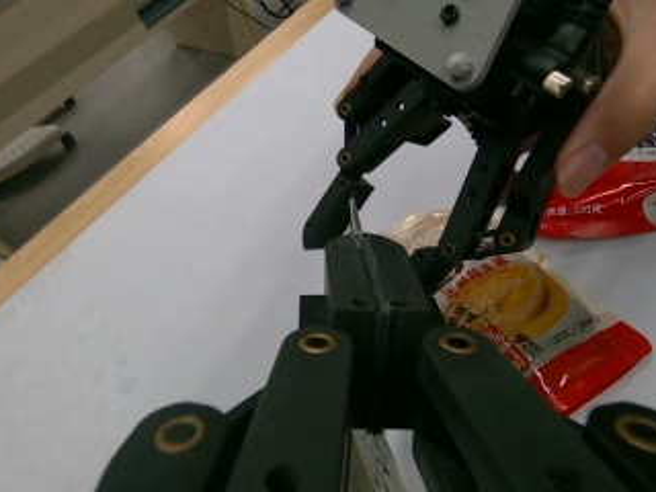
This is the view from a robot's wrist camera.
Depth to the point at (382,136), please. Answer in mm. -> roughly 189 millimetres
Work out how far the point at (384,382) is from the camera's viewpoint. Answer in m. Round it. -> roughly 0.08 metres
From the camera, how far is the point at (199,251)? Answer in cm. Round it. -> roughly 37 centimetres
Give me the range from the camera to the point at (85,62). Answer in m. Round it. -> roughly 1.31 metres
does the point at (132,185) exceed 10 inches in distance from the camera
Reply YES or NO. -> YES
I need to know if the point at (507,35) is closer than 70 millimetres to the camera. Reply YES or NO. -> NO
